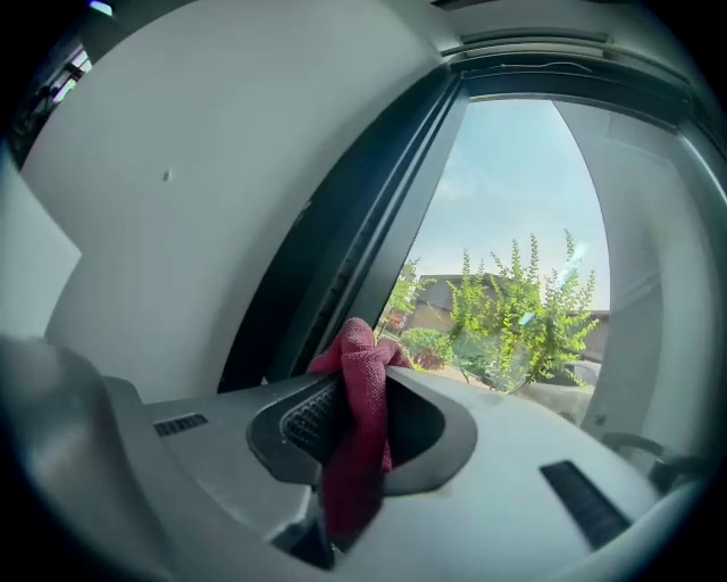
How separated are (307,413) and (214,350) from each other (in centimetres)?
11.3

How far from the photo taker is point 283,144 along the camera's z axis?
11.3cm

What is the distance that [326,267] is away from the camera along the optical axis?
0.481 feet

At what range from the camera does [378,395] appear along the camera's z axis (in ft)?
0.266

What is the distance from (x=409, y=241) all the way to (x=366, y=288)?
88mm

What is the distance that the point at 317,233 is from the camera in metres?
0.154

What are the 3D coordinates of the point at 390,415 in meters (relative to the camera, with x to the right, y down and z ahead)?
(0.012, 0.073, 0.082)

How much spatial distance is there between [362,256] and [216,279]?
0.402ft

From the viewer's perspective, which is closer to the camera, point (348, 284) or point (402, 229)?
point (348, 284)

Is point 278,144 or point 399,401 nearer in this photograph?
point 399,401

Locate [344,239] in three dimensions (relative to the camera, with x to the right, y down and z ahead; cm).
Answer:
(-2.1, -4.0, 14.9)

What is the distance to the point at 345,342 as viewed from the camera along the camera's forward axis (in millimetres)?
97

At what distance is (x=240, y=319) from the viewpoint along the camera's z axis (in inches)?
4.90

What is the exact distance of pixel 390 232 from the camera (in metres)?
0.177

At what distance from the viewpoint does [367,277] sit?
16.7cm

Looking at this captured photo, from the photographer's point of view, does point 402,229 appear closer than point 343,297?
No

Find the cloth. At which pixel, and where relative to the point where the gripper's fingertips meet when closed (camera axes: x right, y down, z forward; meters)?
(361, 421), offset (0.003, 0.021, -0.028)

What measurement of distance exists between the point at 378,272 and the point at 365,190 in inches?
3.44
